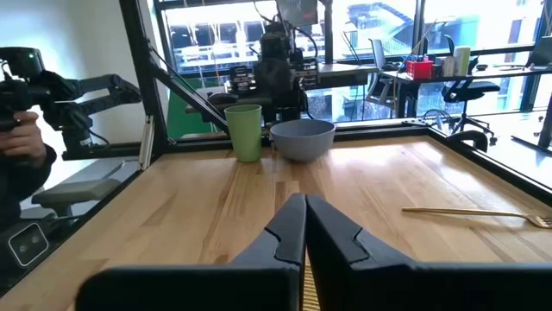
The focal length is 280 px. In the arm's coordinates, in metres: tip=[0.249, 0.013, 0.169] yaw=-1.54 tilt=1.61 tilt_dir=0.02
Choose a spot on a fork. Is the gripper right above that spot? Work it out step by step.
Fork: pixel (470, 212)
Spot straight below the gripper: below the image
Error right in the image ≈ 0.251 m
Error up in the image ≈ 0.259 m
Image right, in the arm's axes = (cos(yaw), sin(yaw)) = (cos(-1.54), sin(-1.54)) = (0.031, -1.000)
Image up, in the arm's axes = (-sin(yaw), cos(yaw)) = (1.000, 0.031)
Move = error right × image right + error up × image up = 0.251 × (0.031, -1.000) + 0.259 × (1.000, 0.031) = (0.267, -0.243) m
Target = tip + move = (0.249, 0.013) + (0.267, -0.243) = (0.516, -0.230) m
Distance to move = √(0.267² + (-0.243)²) = 0.361 m
Lined up (within 0.02 m)? 0.361 ≥ 0.02, so no
